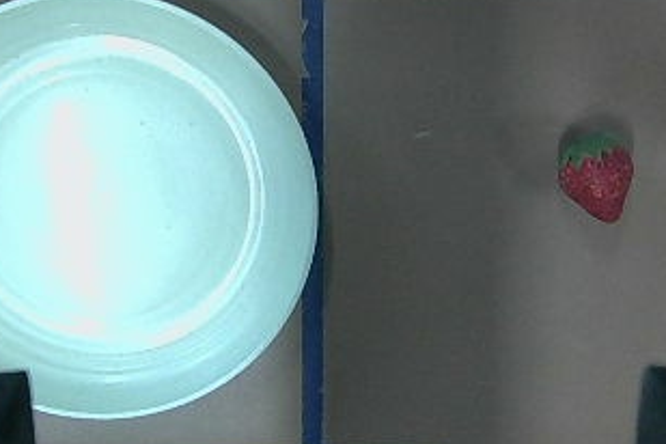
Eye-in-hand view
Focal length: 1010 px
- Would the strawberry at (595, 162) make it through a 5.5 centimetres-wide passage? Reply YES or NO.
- YES
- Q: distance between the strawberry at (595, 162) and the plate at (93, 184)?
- approximately 22.4 centimetres
